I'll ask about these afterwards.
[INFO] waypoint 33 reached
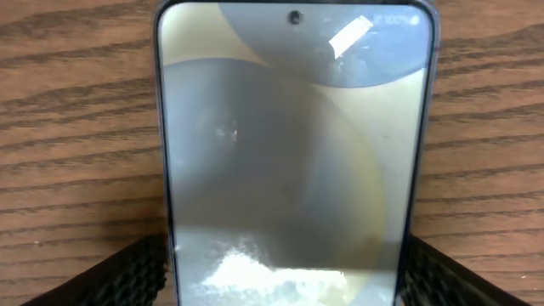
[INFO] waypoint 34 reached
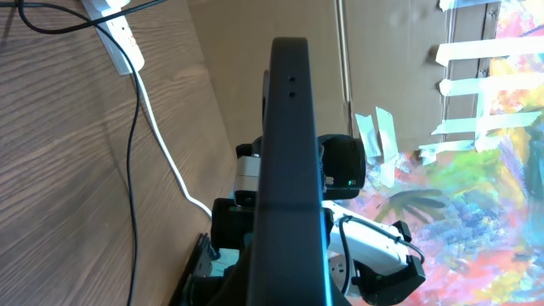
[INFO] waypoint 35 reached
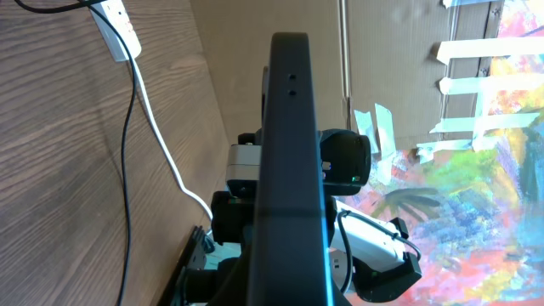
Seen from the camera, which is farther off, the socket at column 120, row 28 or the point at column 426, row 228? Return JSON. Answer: {"result": "point at column 426, row 228"}
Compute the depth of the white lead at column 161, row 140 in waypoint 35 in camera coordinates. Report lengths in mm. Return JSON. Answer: {"result_mm": 576}
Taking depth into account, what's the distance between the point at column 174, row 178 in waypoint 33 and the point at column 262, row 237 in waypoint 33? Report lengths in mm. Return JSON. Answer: {"result_mm": 32}
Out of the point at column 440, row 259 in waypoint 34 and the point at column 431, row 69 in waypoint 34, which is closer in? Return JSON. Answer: {"result": "point at column 431, row 69 in waypoint 34"}
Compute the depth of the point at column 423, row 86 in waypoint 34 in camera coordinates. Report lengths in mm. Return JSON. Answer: {"result_mm": 878}
